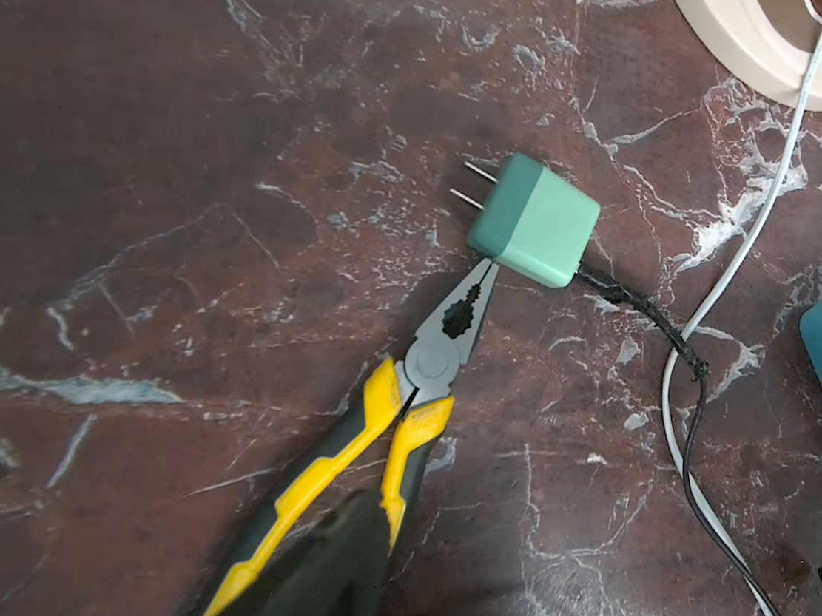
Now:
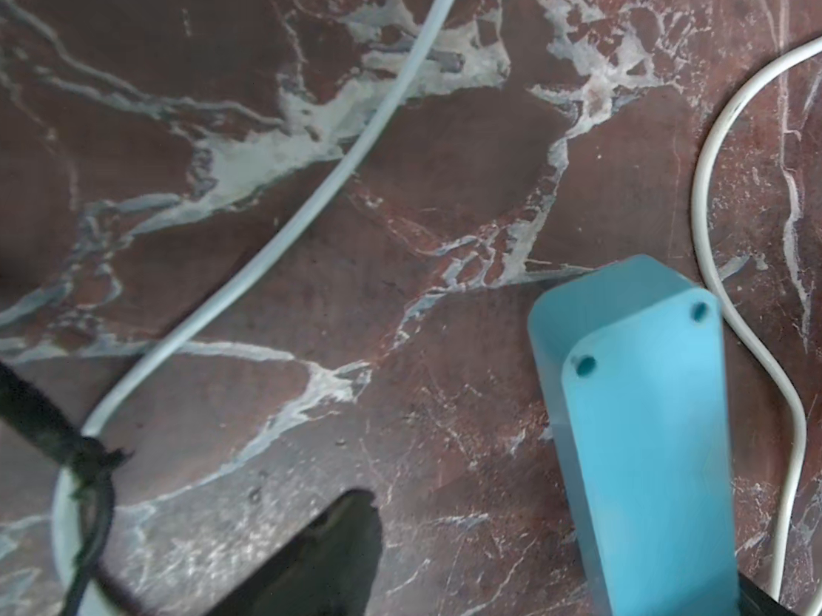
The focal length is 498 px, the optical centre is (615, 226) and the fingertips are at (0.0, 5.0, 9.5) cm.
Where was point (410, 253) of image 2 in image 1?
[774, 283]
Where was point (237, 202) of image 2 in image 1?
[708, 256]
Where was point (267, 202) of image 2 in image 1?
[718, 256]
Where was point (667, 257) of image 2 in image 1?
out of view
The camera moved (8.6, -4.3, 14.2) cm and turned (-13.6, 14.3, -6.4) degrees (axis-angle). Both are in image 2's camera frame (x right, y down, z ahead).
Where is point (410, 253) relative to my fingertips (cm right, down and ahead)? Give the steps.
Same point in image 1: (774, 283)
Lens distortion: small
Corrected for the turn = (774, 283) rotated by (13.6, -14.3, 6.4) degrees = (644, 174)
Shift in x = 644 - 410 = 234 px
Pixels from centre = 644 - 615 = 29 px
Depth = (focal length * move right - pixels from centre * move ahead) / shift = (498 * 8.6 - 29 * 14.2) / 234 = (4282.8 - 411.8) / 234 = 3871 / 234 = 16.5 cm
Right of the camera = (x - centre x) * depth / focal length = (410 - 615) * 16.5 / 498 = -6.8 cm
Down from the camera = (y - centre y) * depth / focal length = (253 - 226) * 16.5 / 498 = 0.9 cm
Offset = (right, down, depth) - fingertips = (-6.8, 0.9, 16.5) - (0.0, 5.0, 9.5) = (-6.8, -4.1, 7.0) cm
Would the fingertips close on that exact spot? no
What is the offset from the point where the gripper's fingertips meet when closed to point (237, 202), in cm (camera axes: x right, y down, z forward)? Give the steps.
Same point in image 1: (708, 256)
Lens distortion: small
Corrected for the turn = (708, 256) rotated by (13.6, -14.3, 6.4) degrees = (585, 140)
Shift in x = 585 - 237 = 348 px
Pixels from centre = 585 - 615 = -30 px
Depth = (focal length * move right - pixels from centre * move ahead) / shift = (498 * 8.6 - (-30) * 14.2) / 348 = (4282.8 - (-426)) / 348 = 4708.8 / 348 = 13.5 cm
Right of the camera = (x - centre x) * depth / focal length = (237 - 615) * 13.5 / 498 = -10.2 cm
Down from the camera = (y - centre y) * depth / focal length = (202 - 226) * 13.5 / 498 = -0.7 cm
Offset = (right, down, depth) - fingertips = (-10.2, -0.7, 13.5) - (0.0, 5.0, 9.5) = (-10.2, -5.7, 4.0) cm
Would the fingertips close on that exact spot? no
